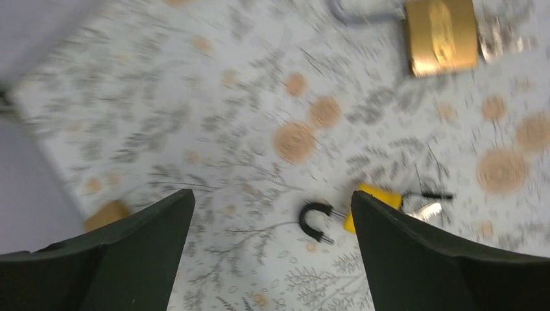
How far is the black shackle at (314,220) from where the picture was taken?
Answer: 27 cm
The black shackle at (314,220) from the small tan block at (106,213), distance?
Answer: 22 cm
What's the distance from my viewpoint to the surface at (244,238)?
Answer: 28 cm
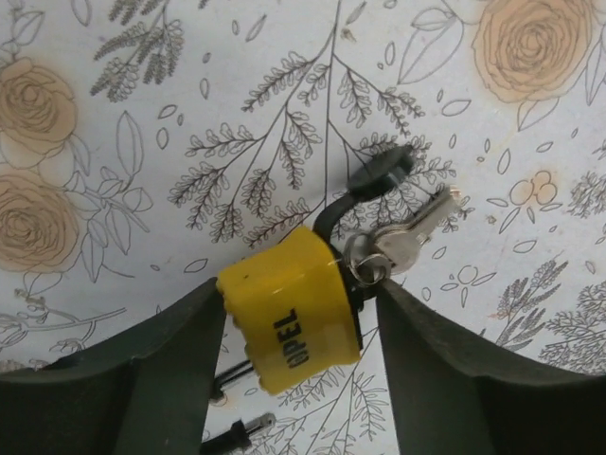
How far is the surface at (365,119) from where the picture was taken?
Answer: 14 cm
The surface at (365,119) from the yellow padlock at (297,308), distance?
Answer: 7 cm
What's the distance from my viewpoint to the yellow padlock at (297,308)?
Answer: 12 cm
